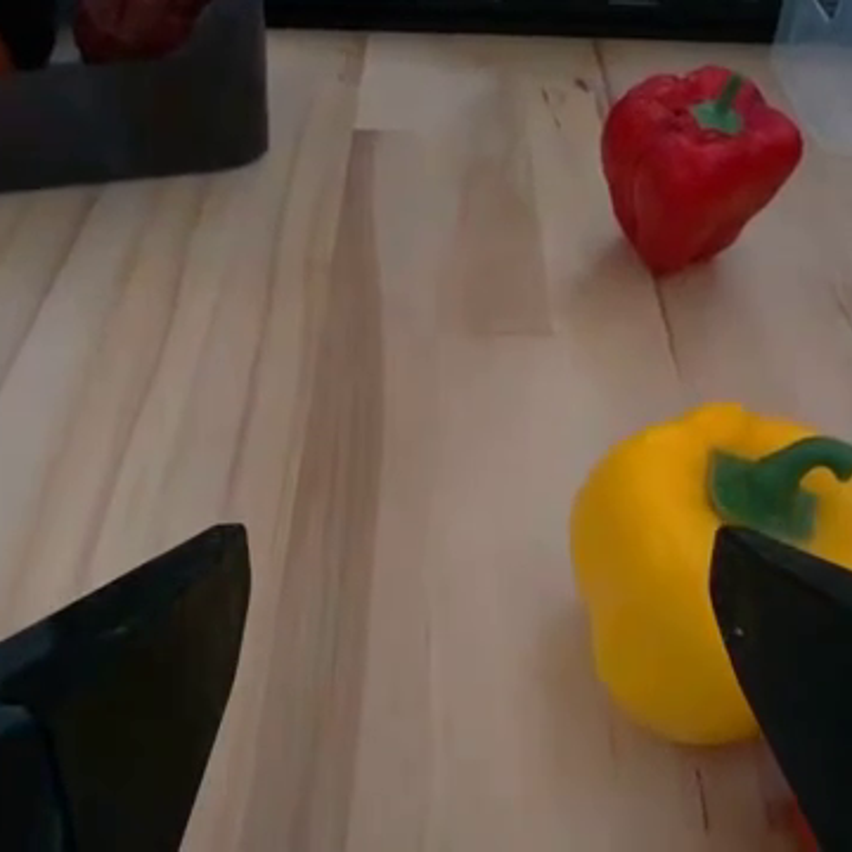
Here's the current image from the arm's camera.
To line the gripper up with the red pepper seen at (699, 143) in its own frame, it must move 0.060 m up.
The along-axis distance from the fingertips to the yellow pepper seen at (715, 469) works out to 0.062 m.
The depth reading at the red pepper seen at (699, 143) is 0.278 m.
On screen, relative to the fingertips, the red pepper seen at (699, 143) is higher.
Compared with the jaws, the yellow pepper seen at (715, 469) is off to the right.
